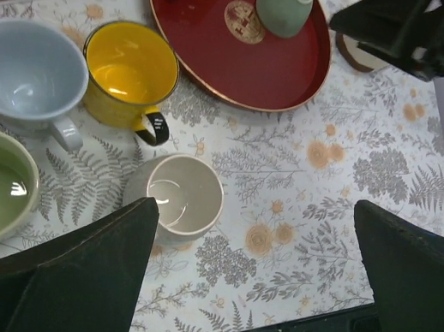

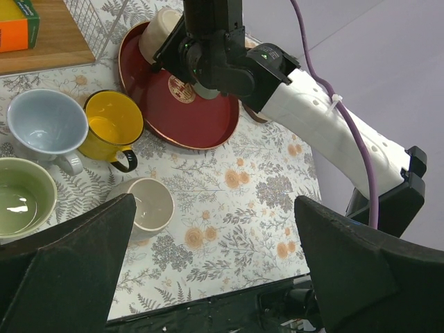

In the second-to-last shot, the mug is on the left.
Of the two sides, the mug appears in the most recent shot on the left.
